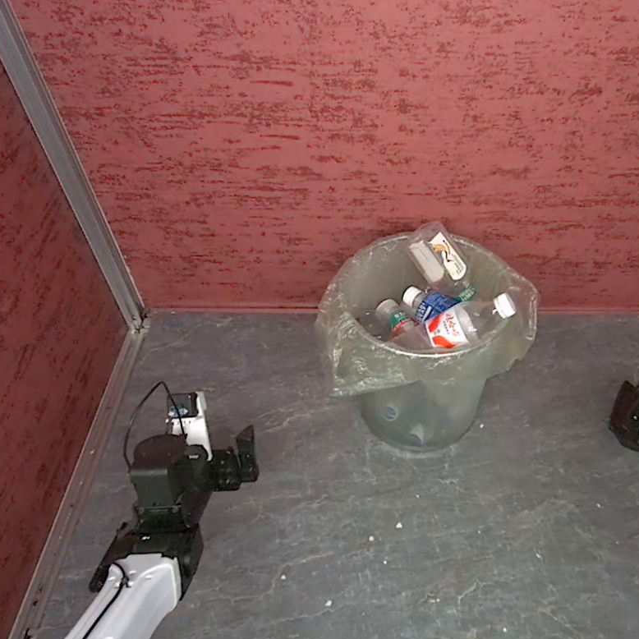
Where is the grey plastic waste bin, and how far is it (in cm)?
(420, 401), 91.6 cm
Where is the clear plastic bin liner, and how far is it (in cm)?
(357, 356), 82.0 cm
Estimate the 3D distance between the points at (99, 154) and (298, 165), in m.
0.34
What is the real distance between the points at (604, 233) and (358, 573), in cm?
75.0
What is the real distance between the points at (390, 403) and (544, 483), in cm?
29.5
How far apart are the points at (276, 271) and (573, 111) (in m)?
0.61
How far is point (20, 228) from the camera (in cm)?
89.7
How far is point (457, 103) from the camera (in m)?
0.91
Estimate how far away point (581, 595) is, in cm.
87.9
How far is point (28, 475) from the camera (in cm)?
93.0
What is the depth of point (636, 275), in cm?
119.4
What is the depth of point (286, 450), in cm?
103.4
